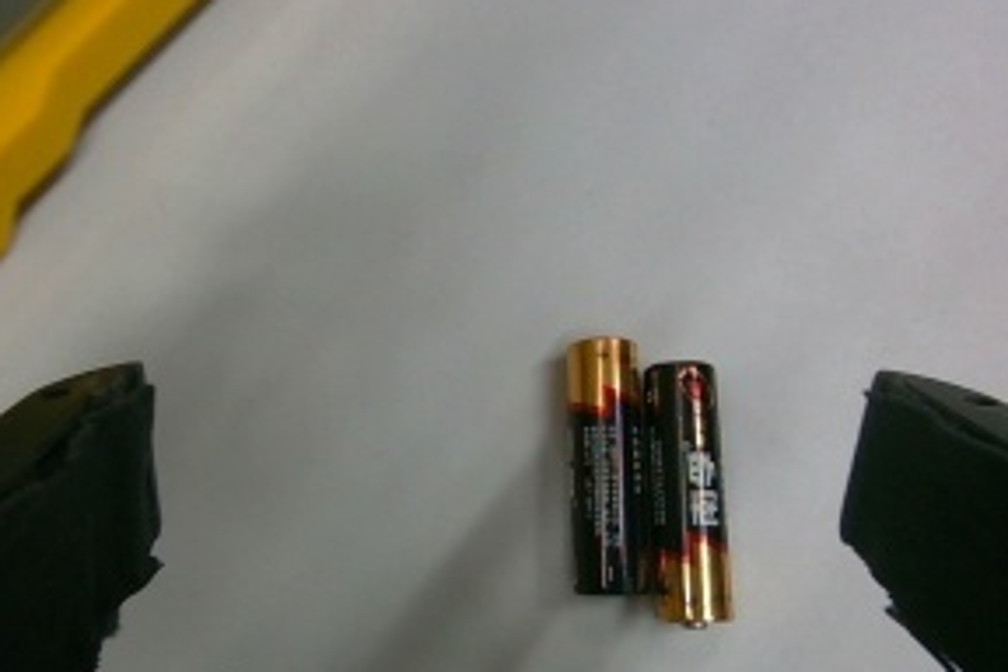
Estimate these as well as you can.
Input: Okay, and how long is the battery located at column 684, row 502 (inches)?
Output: close to 2in
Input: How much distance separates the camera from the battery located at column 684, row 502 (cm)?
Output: It's 14cm away.
